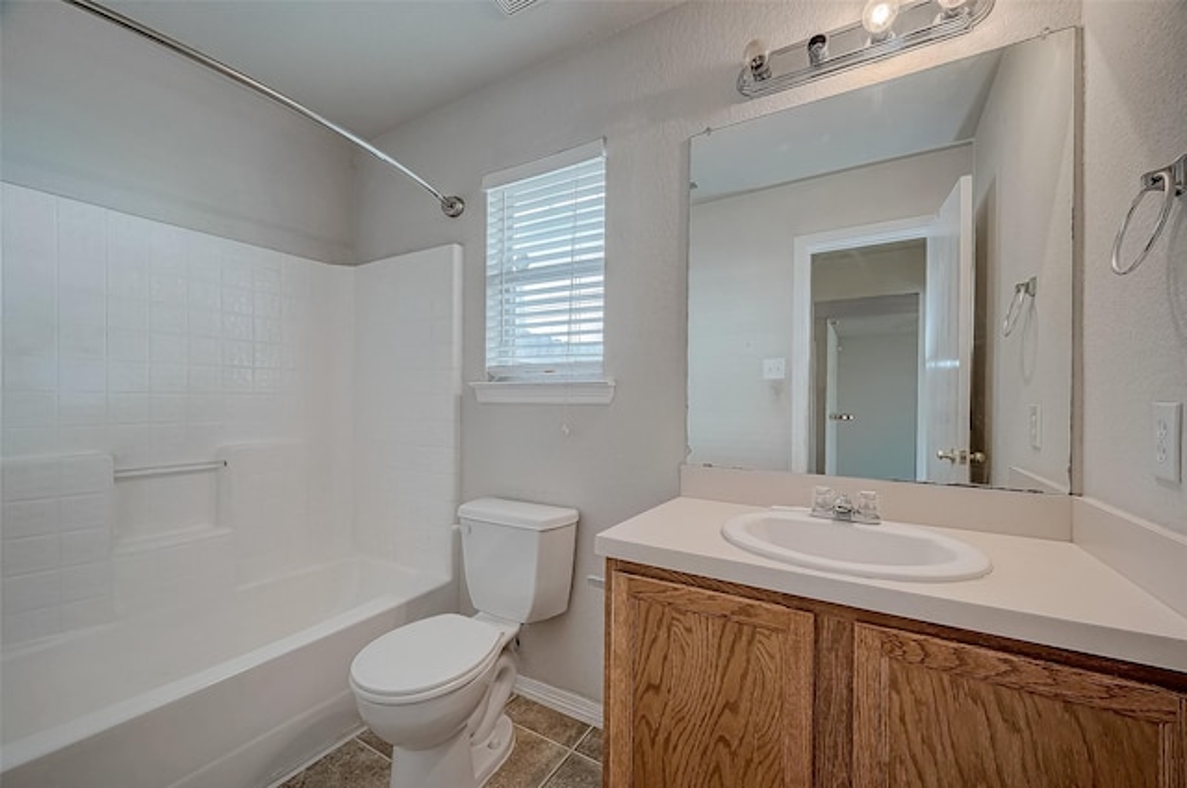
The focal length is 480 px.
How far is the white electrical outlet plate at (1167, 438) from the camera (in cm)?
75.6
